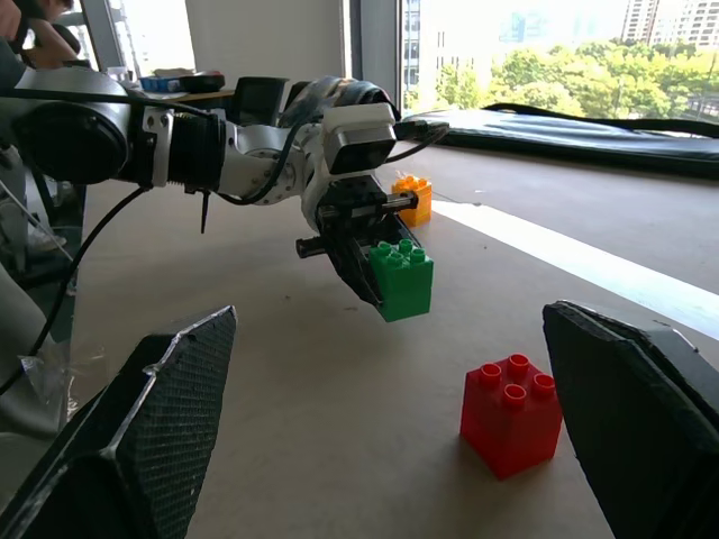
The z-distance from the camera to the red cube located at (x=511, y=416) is 6.9 in.
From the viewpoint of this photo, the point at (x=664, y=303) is 12.1 in away.
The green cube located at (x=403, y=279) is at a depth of 10.6 in.
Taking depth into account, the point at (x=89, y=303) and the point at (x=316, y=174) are 7.6 in apart.
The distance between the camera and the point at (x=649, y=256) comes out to 14.7 in.
